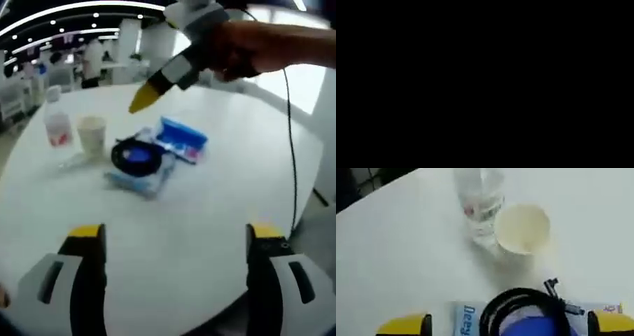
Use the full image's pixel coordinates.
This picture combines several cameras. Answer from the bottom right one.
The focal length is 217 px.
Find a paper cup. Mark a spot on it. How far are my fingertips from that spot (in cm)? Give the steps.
Where the fingertips would meet: pixel (526, 312), depth ≈ 12.8 cm
Paper cup: pixel (522, 227), depth ≈ 24.4 cm
Ahead = object depth - fingertip depth = 24.4 - 12.8 = 11.6 cm
Right of the fingertips ≈ 0.5 cm
Down from the fingertips ≈ -5.1 cm
Distance = sqrt(ahead^2 + right^2 + down^2) = sqrt(11.6^2 + 0.5^2 + (-5.1)^2) = 12.7 cm
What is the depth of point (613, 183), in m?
0.419
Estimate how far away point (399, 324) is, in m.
0.085
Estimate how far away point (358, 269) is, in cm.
29.2
